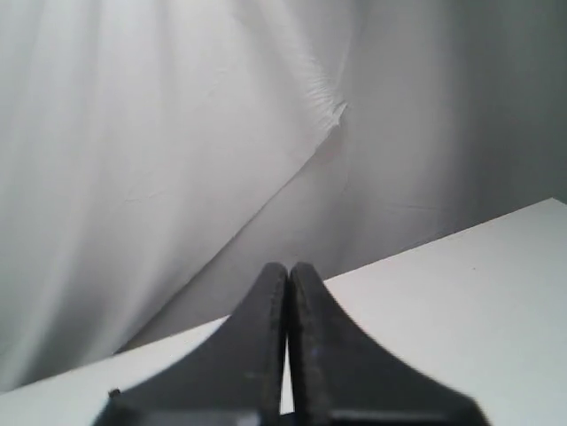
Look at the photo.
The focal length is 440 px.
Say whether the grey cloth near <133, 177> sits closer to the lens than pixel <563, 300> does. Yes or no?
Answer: no
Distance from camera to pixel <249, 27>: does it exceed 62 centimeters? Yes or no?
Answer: yes
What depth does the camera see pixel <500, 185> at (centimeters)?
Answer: approx. 87.6 centimeters
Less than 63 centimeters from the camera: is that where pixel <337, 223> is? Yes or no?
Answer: no
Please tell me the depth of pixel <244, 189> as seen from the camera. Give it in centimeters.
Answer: approx. 94.2 centimeters
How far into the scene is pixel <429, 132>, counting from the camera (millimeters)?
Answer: approx. 865 millimeters
